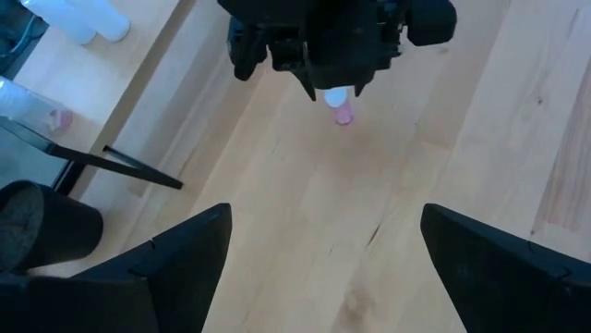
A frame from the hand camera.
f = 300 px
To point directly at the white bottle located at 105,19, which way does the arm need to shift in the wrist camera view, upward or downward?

Up.

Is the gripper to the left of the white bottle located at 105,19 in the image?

No.

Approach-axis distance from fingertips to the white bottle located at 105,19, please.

26.3 centimetres.

